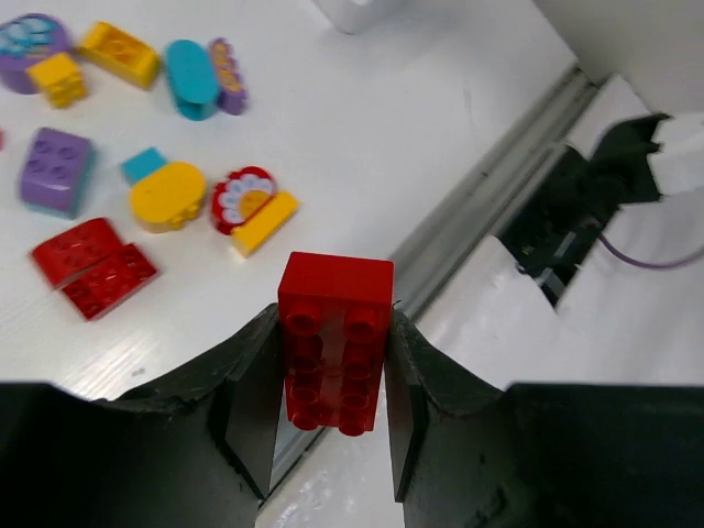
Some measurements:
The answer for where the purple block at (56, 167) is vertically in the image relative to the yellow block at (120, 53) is down.
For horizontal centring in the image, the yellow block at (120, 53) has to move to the right.
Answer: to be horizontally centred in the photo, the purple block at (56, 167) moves right.
